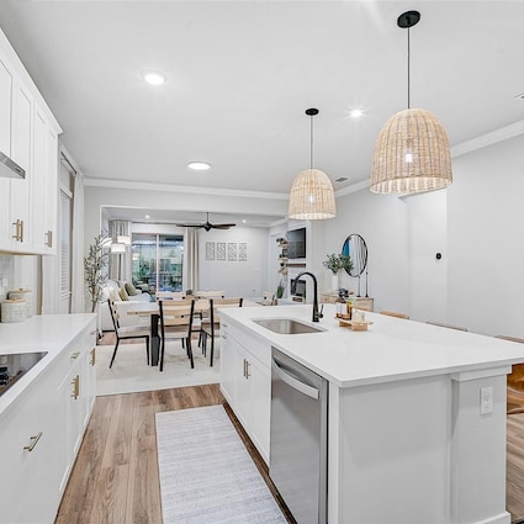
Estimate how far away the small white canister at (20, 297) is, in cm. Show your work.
Edges: (26, 287), (26, 316)
Actual size ≈ 22.2 cm
Apparent size = 316 − 287 = 29 px
Focal length ≈ 360 px
Distance = focal length × actual size ÷ apparent size = 360 × 22.2 ÷ 29 = 275.6 cm
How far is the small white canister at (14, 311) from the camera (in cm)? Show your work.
Edges: (0, 311), (27, 311)
Actual size ≈ 19.7 cm
Apparent size = 27 − 0 = 27 px
Distance = focal length × actual size ÷ apparent size = 360 × 19.7 ÷ 27 = 262.7 cm
